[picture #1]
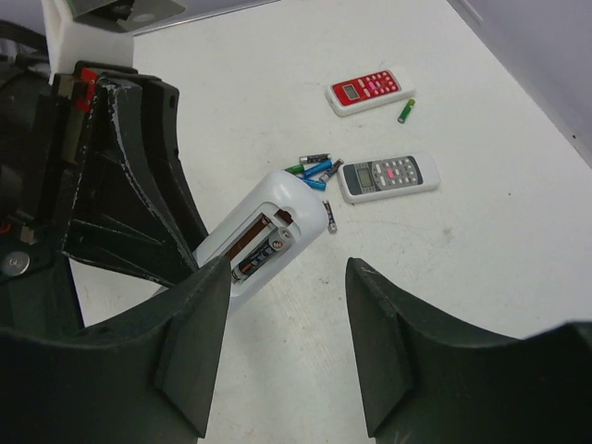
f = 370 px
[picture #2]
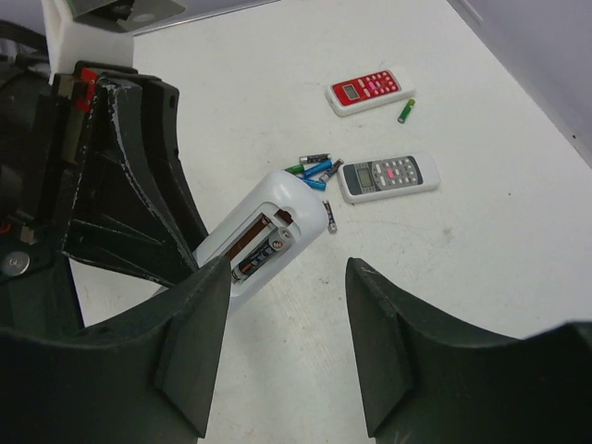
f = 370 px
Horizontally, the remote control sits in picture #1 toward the right.
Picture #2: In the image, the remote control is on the right.
